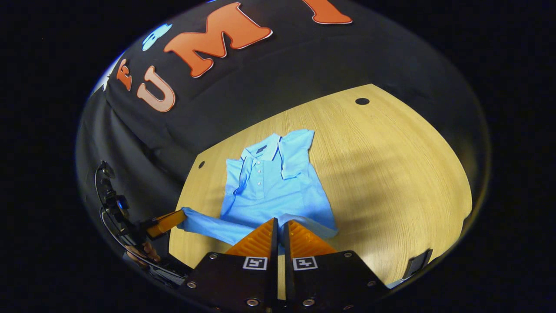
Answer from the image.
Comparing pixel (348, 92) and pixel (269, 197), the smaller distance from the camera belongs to pixel (269, 197).
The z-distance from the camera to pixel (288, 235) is 110 millimeters.
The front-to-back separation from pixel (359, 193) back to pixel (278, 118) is 347 millimeters.
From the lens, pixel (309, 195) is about 280 millimeters away.
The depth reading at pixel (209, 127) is 640 millimeters.
